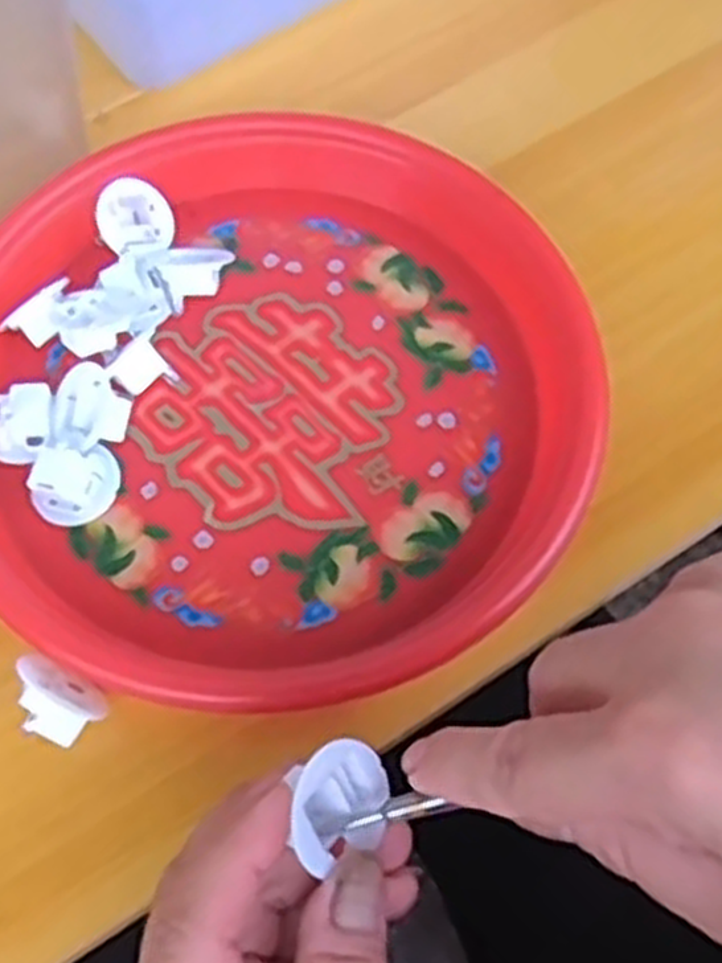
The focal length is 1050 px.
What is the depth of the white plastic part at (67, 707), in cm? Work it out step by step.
Edges: (15, 663), (105, 717)
Physical size ≈ 3.4 cm
Size in pixels = √((105 - 15)² + (717 - 663)²) = 105 px
Depth = focal length · physical size / size in pixels = 1050 · 3.4 / 105 = 34.0 cm
